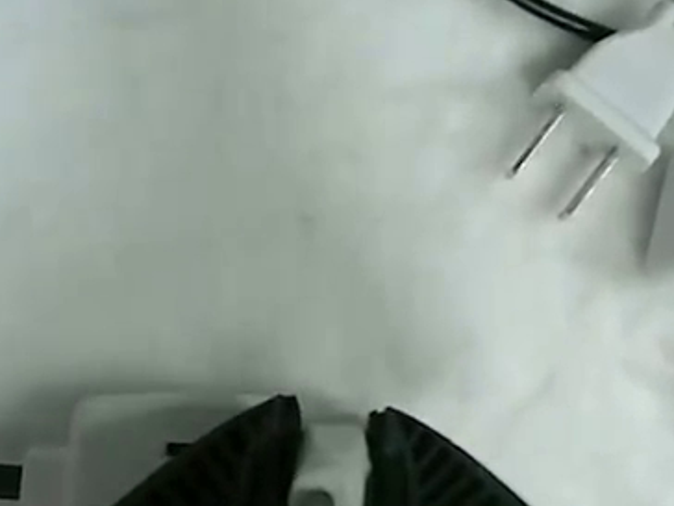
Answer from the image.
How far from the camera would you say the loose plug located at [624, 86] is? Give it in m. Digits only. 0.140
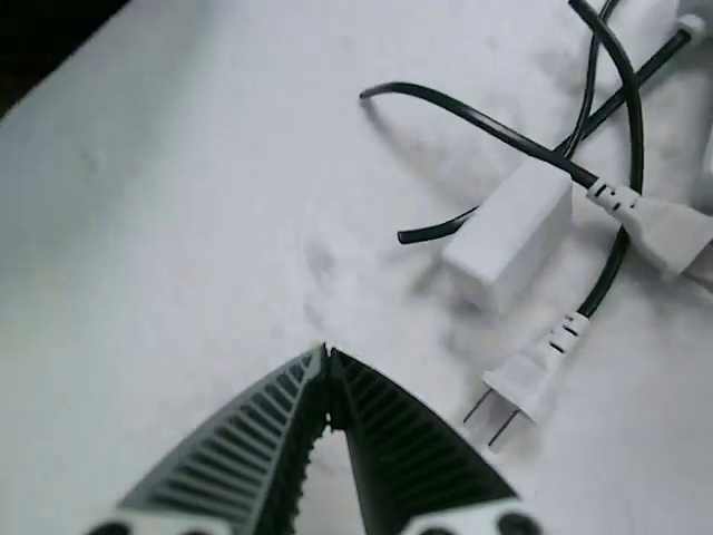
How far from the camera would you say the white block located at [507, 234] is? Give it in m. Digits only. 0.140
